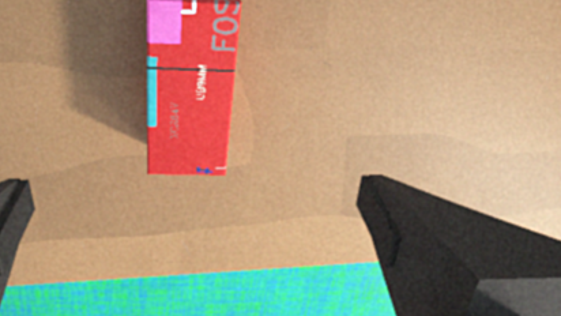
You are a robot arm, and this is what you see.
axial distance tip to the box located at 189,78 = 1.6 inches
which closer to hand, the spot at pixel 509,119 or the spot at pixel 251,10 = The spot at pixel 251,10
